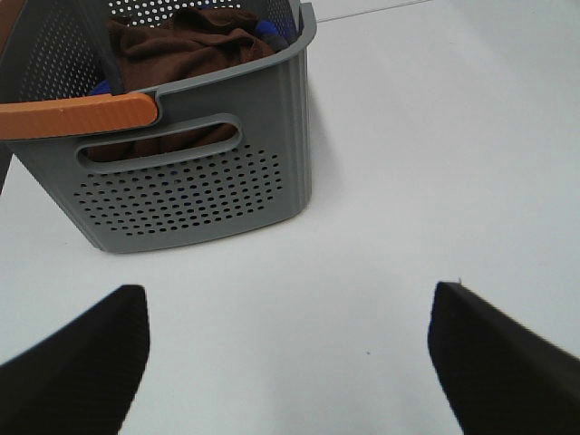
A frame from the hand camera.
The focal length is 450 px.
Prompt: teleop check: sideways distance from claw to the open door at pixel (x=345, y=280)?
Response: I can't spot any open door.

Prompt: Find the grey perforated basket and give the pixel.
Response: (x=189, y=195)

Prompt: what in-plane offset gets the end effector aligned with the orange handle at pixel (x=77, y=117) in the wrist cam view
Response: Roughly 13.6 centimeters left and 1.7 centimeters up.

Prompt: Exercise: find the lateral displacement from the fingertips to the dark brown towel at pixel (x=186, y=50).
Response: About 9.8 centimeters left, I think.

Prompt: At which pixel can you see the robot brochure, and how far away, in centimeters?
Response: The camera can't see the robot brochure from here.

